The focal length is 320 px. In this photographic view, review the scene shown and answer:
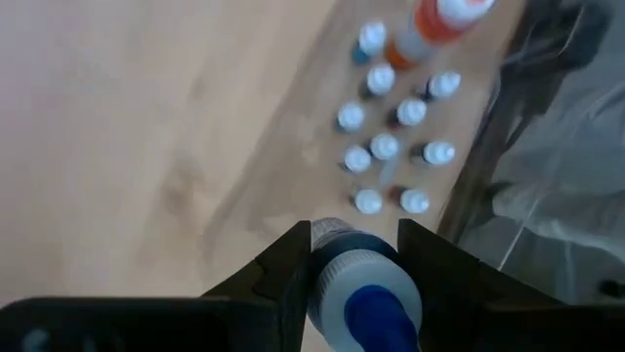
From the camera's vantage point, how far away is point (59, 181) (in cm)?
24.2

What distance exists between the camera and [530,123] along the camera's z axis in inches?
10.32

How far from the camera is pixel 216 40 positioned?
251 mm

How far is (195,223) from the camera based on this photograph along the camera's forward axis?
25.8 cm

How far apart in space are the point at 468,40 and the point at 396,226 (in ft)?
0.58

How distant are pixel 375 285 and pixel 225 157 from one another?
0.679ft

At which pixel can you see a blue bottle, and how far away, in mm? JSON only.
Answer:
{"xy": [360, 297], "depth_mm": 72}

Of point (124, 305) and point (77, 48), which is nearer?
point (124, 305)

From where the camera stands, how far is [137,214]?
25.1cm

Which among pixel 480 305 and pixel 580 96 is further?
pixel 580 96

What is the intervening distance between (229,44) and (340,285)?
23.4 centimetres

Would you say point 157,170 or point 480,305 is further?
point 157,170

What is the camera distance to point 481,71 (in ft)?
0.93

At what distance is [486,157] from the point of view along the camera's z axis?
0.29m

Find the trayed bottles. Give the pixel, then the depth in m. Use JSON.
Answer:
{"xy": [384, 147], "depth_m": 0.260}

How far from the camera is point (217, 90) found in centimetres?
25.4

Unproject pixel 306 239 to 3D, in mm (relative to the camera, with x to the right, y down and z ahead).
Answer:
(-3, 17, 88)

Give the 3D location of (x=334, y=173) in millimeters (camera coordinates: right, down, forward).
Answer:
(16, -5, 271)

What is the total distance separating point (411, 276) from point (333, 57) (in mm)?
224
